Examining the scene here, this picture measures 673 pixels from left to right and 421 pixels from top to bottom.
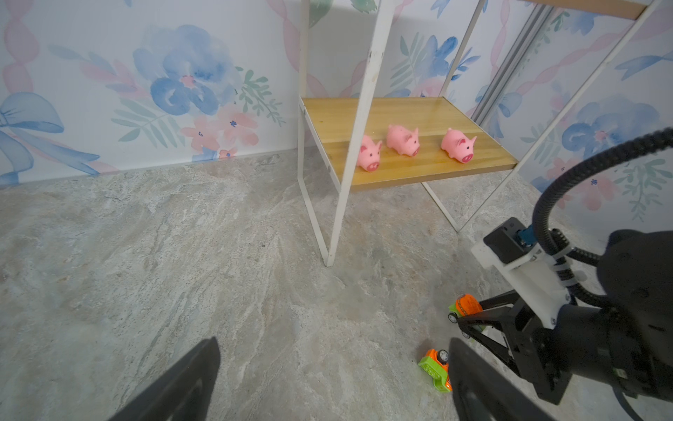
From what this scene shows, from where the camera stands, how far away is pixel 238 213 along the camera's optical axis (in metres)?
0.423

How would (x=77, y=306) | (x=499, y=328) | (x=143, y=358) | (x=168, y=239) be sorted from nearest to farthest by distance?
1. (x=499, y=328)
2. (x=143, y=358)
3. (x=77, y=306)
4. (x=168, y=239)

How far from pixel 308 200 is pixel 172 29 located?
327mm

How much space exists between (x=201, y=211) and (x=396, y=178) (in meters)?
0.335

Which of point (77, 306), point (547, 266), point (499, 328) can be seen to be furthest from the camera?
point (77, 306)

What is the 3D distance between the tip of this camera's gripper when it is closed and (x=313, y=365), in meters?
0.240

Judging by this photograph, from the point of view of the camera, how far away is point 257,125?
51.7 centimetres

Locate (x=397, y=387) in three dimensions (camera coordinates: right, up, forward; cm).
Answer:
(8.3, -20.2, 29.5)

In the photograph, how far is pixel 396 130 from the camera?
0.309 meters

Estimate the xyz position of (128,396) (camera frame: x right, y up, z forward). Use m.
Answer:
(-0.220, -0.183, 0.254)

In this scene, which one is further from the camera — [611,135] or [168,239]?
[611,135]

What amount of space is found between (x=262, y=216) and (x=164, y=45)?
292mm

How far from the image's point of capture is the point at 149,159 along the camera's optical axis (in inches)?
18.64

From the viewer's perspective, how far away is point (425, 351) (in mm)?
327

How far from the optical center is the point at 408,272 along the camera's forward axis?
0.399 metres

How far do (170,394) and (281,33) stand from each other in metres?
0.500

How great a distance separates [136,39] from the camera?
352mm

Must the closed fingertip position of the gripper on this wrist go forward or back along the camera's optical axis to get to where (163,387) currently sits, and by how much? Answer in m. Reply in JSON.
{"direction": "back", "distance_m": 0.027}

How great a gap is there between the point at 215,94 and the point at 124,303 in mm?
352

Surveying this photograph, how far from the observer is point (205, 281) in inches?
13.44

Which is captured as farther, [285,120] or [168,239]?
[285,120]

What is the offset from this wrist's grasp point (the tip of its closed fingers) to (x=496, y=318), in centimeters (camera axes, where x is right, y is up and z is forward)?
(17.3, -4.9, 15.1)

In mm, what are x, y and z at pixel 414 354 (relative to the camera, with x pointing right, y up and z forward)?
(114, -178, 322)

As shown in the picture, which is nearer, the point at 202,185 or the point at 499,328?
the point at 499,328

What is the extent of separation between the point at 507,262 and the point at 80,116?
637 mm

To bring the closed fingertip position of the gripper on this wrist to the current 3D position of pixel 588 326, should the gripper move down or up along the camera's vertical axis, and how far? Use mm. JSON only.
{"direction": "down", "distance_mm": 33}

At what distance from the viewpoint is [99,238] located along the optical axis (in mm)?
359
